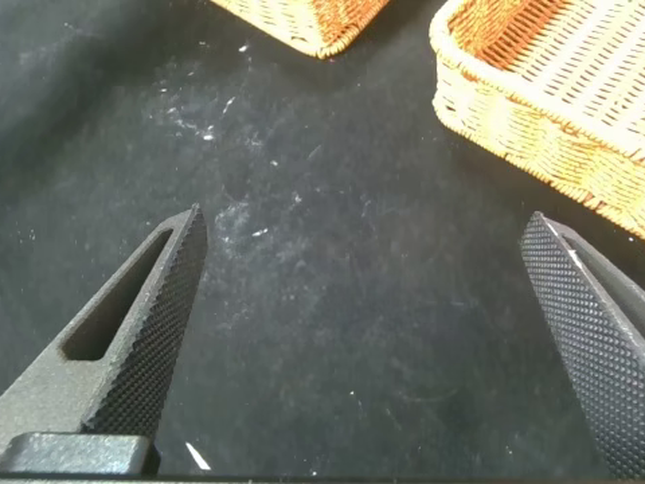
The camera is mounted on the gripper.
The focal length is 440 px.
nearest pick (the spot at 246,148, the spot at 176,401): spot at 176,401
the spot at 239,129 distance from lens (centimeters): 35
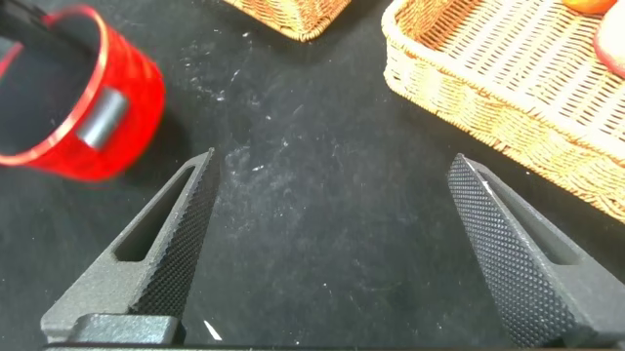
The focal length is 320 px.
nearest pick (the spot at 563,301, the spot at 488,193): spot at 563,301
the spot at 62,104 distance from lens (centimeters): 33
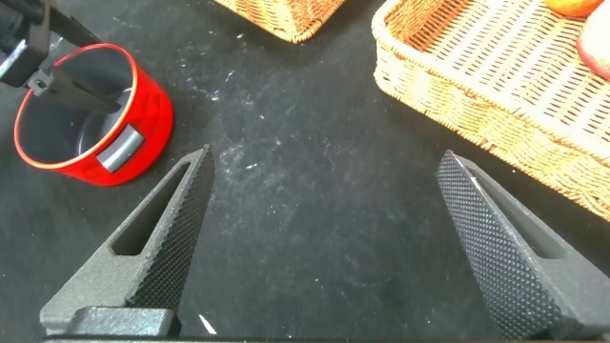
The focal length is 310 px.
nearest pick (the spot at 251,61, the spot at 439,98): spot at 439,98
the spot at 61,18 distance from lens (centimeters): 33
